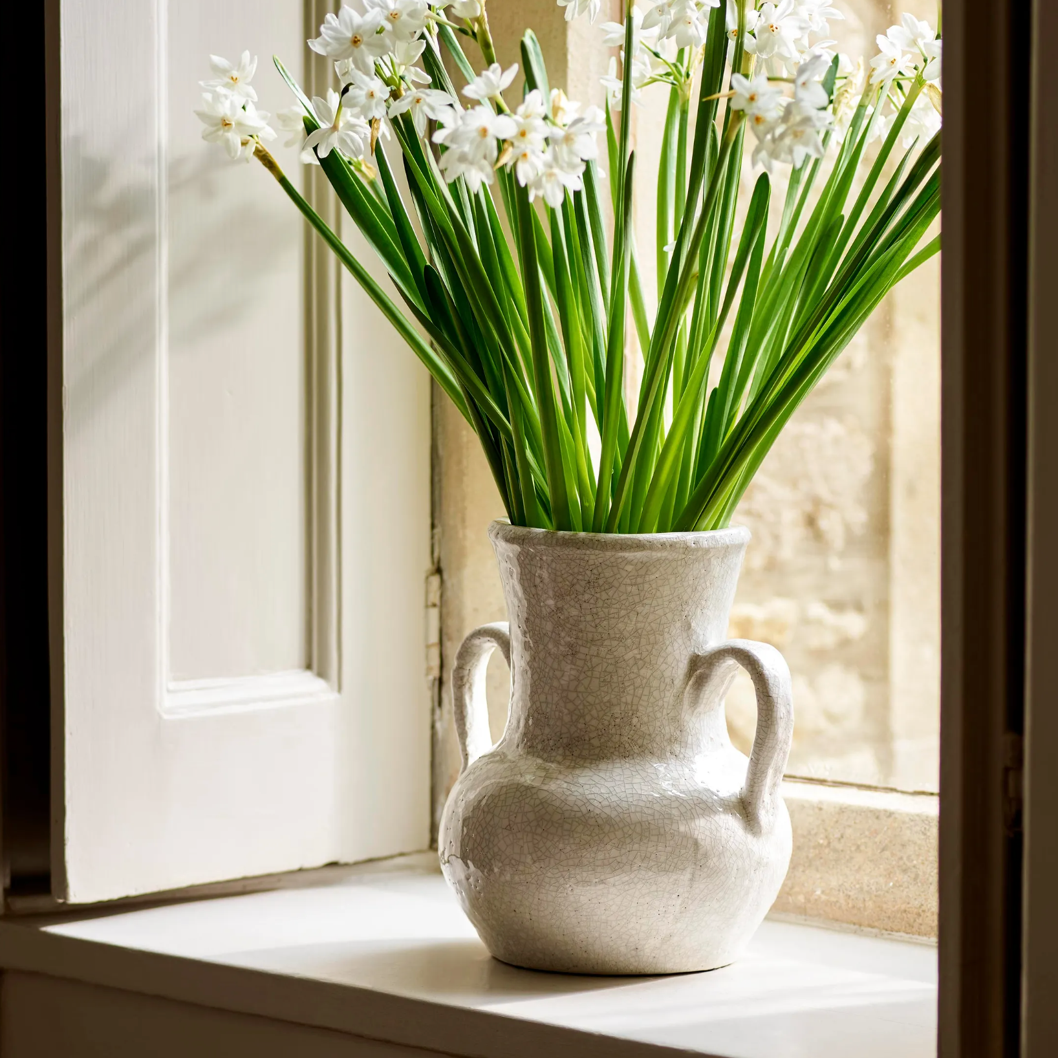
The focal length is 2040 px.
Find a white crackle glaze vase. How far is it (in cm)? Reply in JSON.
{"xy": [617, 760], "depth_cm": 112.0}
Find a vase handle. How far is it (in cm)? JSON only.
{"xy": [767, 715], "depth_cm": 111.4}
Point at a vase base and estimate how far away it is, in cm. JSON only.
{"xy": [612, 966], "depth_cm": 113.1}
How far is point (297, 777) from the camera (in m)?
1.342
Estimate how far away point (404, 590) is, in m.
1.425
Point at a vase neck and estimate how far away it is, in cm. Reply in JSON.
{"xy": [610, 647], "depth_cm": 112.3}
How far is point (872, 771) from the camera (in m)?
1.329
